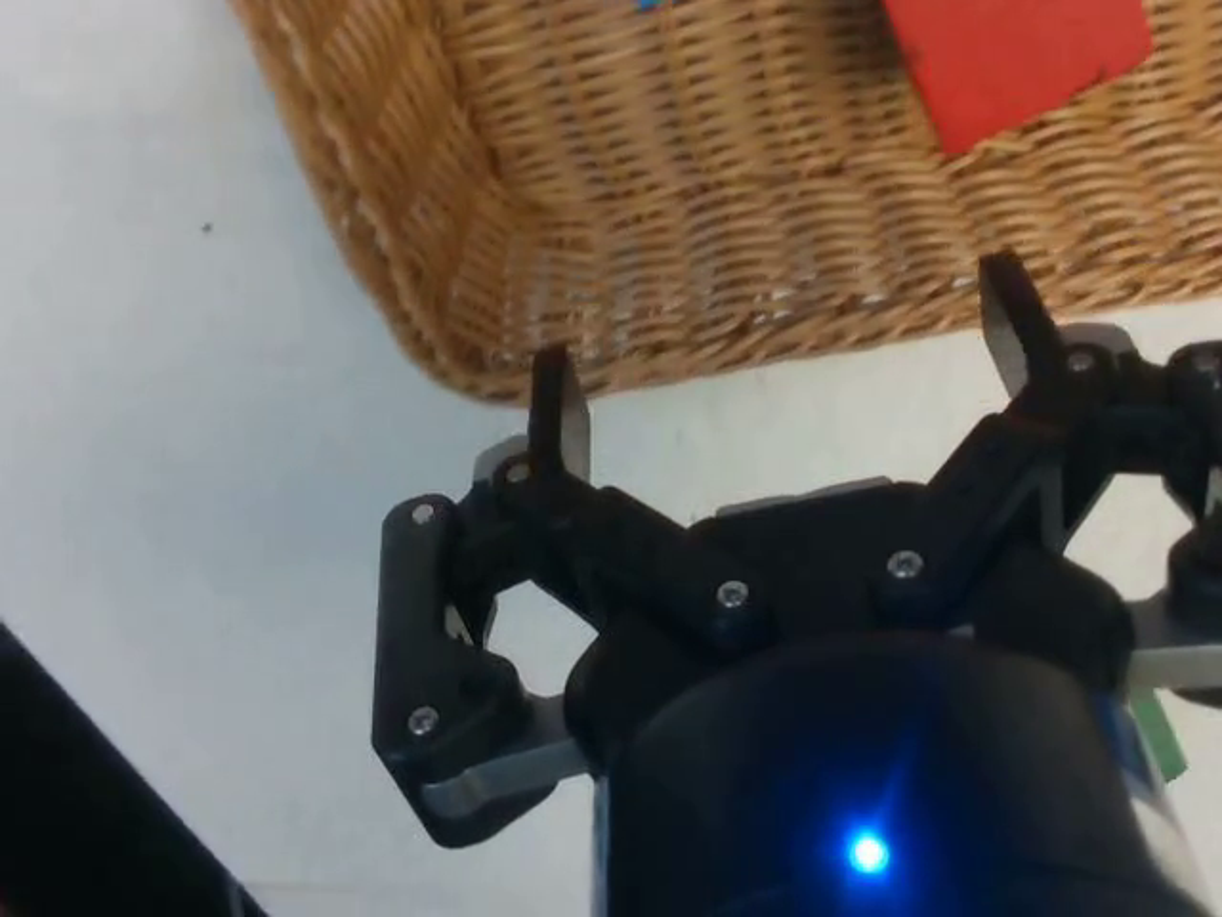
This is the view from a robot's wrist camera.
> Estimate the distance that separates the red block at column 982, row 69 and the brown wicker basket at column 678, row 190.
Best guess: 9.9 cm.
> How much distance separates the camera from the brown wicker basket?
About 33.8 cm.
